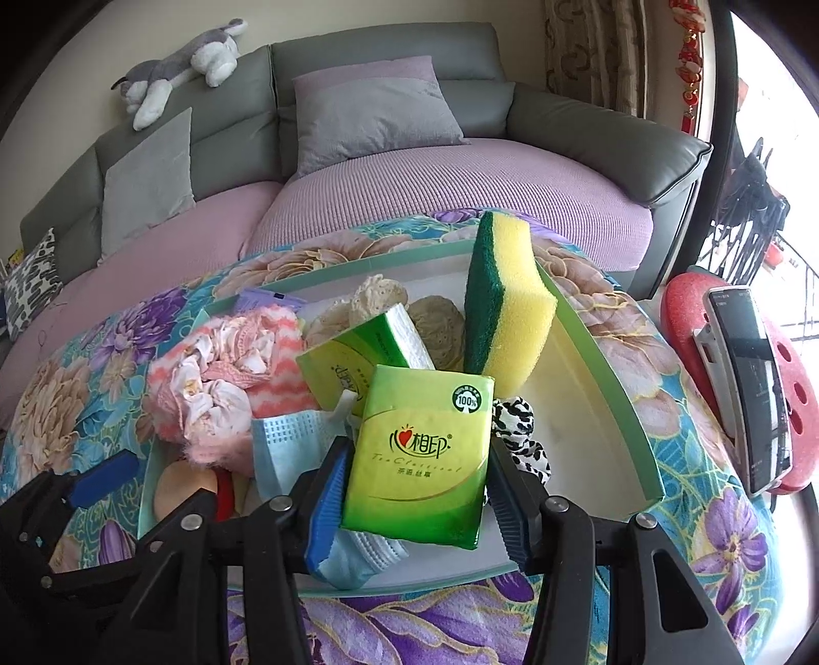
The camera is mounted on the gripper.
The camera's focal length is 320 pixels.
Prompt: Checking: how far is the green tissue pack at pixel (x=422, y=446) from my camera right now?
a. 0.160 m
b. 0.102 m
c. 0.394 m
d. 0.252 m
Response: b

Prompt: how wide is the green tissue pack at pixel (x=422, y=446), more than 0.08 m?
a. No
b. Yes
Response: a

Prompt: For this image, determine the depth of the red stool at pixel (x=681, y=308).
a. 0.237 m
b. 0.155 m
c. 0.362 m
Response: a

Prompt: Any idea how far the pink-and-white cloth at pixel (x=234, y=372) is from the green-yellow sponge at pixel (x=510, y=308)?
a. 0.074 m
b. 0.143 m
Response: b

